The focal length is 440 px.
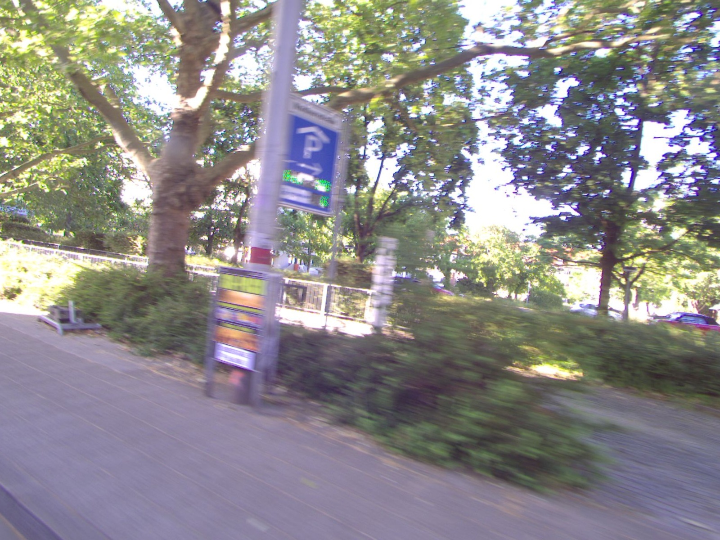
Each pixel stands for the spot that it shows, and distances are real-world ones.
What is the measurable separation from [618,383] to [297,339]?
6.30 meters

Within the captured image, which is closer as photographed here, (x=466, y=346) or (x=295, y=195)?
(x=466, y=346)

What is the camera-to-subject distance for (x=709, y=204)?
9.61 meters

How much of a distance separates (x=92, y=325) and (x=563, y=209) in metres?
13.2

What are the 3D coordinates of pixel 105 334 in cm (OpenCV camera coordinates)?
(-378, 92, 668)

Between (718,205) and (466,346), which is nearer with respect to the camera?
(466,346)

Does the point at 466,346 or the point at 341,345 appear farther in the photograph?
the point at 341,345

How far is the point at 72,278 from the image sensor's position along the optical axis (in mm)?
7845

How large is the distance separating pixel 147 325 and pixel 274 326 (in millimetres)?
2655

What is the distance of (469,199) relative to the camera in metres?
20.1

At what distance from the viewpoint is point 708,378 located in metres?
7.21

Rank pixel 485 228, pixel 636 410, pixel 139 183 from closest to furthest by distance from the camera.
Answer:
pixel 636 410 < pixel 139 183 < pixel 485 228

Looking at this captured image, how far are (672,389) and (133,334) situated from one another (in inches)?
344

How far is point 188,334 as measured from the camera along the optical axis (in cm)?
607

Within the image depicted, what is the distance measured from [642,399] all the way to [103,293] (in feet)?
29.0

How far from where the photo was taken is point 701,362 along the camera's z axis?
7.37 m

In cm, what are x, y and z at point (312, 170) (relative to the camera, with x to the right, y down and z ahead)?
(-71, -144, 676)

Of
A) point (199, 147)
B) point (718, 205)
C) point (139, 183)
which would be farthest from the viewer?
point (139, 183)

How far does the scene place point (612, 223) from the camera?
13.1m

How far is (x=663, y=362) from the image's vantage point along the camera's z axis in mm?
7654

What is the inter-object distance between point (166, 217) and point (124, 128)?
179 centimetres

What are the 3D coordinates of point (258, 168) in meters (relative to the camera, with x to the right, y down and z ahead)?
(-0.97, -0.93, 4.28)

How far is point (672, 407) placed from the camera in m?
6.96
